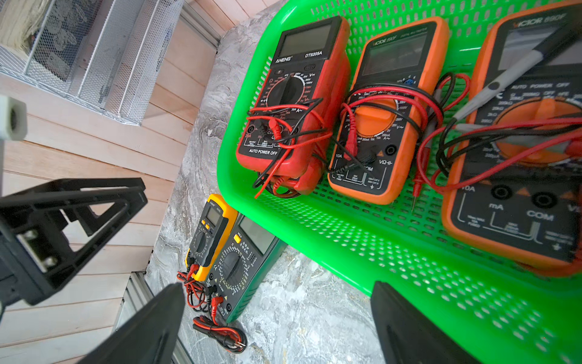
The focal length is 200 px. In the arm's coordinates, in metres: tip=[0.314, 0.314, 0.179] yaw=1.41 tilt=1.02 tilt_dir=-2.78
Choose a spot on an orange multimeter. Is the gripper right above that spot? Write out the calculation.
Orange multimeter: at (403, 56)
Spot straight below the gripper: (340, 285)
Gap right in the image ≈ 0.068 m
Gap up in the image ≈ 0.194 m
Image right, in the arm's axes = (cos(yaw), sin(yaw)) = (cos(1.41), sin(1.41)) = (0.160, 0.987)
Image up, in the arm's axes = (-sin(yaw), cos(yaw)) = (-0.987, 0.160)
Move = gap right × image right + gap up × image up = 0.068 × (0.160, 0.987) + 0.194 × (-0.987, 0.160) = (-0.181, 0.098) m
New position = tip + move = (0.314, 0.314) + (-0.181, 0.098) = (0.133, 0.412) m
Distance to move = √((-0.181)² + 0.098²) = 0.206 m
Lined up (within 0.02 m)? 0.206 ≥ 0.02, so no
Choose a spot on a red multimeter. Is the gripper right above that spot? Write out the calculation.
Red multimeter: at (308, 75)
Spot straight below the gripper: (340, 285)
Gap right in the image ≈ -0.016 m
Gap up in the image ≈ 0.190 m
Image right, in the arm's axes = (cos(yaw), sin(yaw)) = (cos(1.41), sin(1.41)) = (0.160, 0.987)
Image up, in the arm's axes = (-sin(yaw), cos(yaw)) = (-0.987, 0.160)
Move = gap right × image right + gap up × image up = -0.016 × (0.160, 0.987) + 0.190 × (-0.987, 0.160) = (-0.190, 0.015) m
New position = tip + move = (0.314, 0.314) + (-0.190, 0.015) = (0.124, 0.329) m
Distance to move = √((-0.190)² + 0.015²) = 0.191 m
Lined up (within 0.02 m)? 0.191 ≥ 0.02, so no
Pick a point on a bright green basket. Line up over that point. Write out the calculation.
Bright green basket: at (508, 312)
Spot straight below the gripper: (340, 285)
Gap right in the image ≈ 0.084 m
Gap up in the image ≈ -0.011 m
Image right, in the arm's axes = (cos(yaw), sin(yaw)) = (cos(1.41), sin(1.41)) = (0.160, 0.987)
Image up, in the arm's axes = (-sin(yaw), cos(yaw)) = (-0.987, 0.160)
Move = gap right × image right + gap up × image up = 0.084 × (0.160, 0.987) + (-0.011) × (-0.987, 0.160) = (0.024, 0.081) m
New position = tip + move = (0.314, 0.314) + (0.024, 0.081) = (0.338, 0.395) m
Distance to move = √(0.024² + 0.081²) = 0.084 m
Lined up before moving (within 0.02 m)? 0.084 ≥ 0.02, so no
